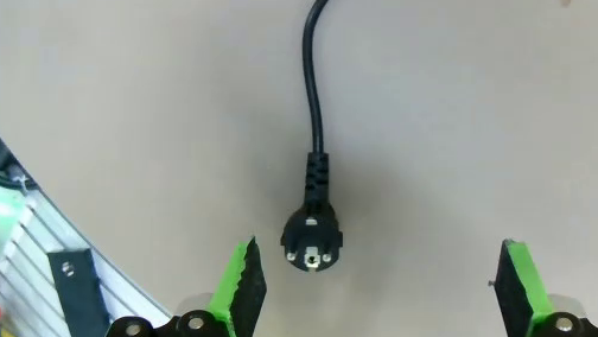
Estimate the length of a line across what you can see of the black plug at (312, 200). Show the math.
Real size ≈ 7.0 cm
Endpoints: (312, 153), (312, 271)
Apparent size = 271 - 153 = 118 px
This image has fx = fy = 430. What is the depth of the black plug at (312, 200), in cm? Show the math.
Depth = focal length × real size / apparent size = 430 × 7.0 / 118 = 25.5 cm
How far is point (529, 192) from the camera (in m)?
0.280
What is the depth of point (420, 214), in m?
0.275
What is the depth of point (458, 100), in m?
0.276
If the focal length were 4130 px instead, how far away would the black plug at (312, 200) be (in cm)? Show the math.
Depth = focal length × real size / apparent size = 4130 × 7.0 / 118 = 245.0 cm
